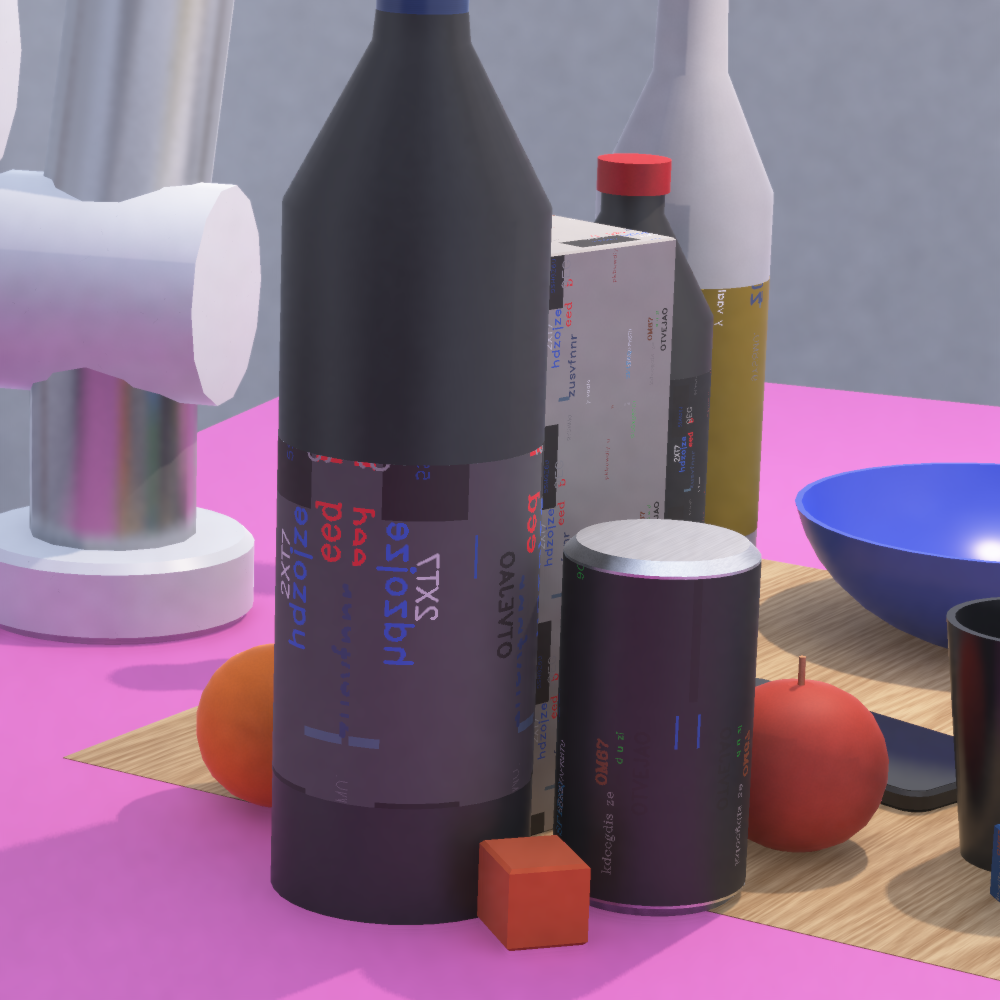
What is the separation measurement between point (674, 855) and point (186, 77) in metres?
0.469

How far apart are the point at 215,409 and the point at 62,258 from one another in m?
2.564

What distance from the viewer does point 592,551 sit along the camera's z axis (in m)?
1.167

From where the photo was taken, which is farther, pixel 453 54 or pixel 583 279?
pixel 583 279

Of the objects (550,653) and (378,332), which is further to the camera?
(550,653)

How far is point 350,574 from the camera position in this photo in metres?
1.144

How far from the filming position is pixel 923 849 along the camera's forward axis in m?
1.259

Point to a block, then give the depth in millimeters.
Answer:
[533, 892], 1145 millimeters

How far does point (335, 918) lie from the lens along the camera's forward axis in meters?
1.173

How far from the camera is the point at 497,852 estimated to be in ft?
3.798

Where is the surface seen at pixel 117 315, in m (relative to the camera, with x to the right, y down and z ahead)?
(-0.157, -0.076, 1.458)

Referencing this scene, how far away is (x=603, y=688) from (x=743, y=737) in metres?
0.052

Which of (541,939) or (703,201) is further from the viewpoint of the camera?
(703,201)

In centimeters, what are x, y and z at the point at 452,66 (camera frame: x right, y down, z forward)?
(-1.5, -13.8, 113.0)

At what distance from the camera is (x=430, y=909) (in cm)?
116.8

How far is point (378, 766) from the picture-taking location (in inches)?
45.50

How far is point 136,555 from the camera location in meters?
1.489

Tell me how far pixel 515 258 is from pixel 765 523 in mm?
616
